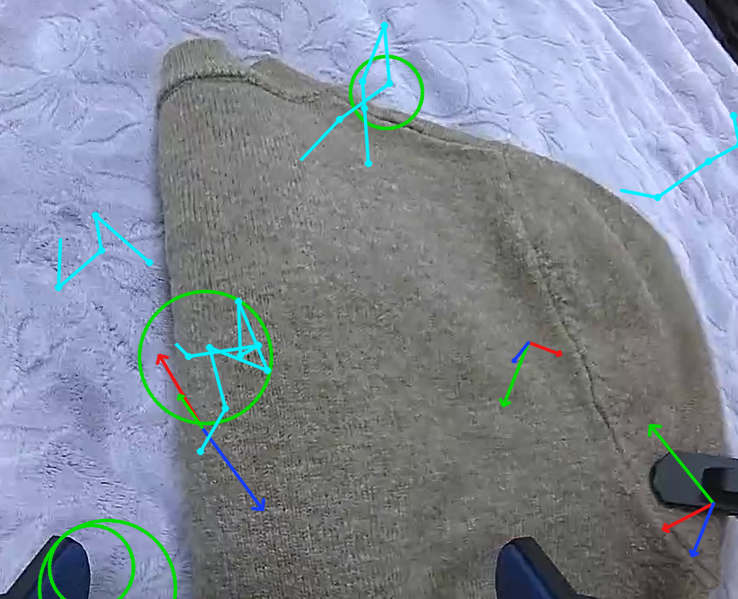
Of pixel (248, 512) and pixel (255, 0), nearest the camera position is pixel (248, 512).
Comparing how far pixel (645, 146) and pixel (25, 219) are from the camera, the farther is pixel (645, 146).
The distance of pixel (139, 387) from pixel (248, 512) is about 2.5 in.
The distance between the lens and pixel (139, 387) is 6.2 in.
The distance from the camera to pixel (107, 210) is 6.7 in.
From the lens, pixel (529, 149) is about 10.5 in away.
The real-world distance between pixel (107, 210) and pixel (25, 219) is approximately 1.2 in.
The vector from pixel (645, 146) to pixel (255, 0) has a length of 10.4 in.
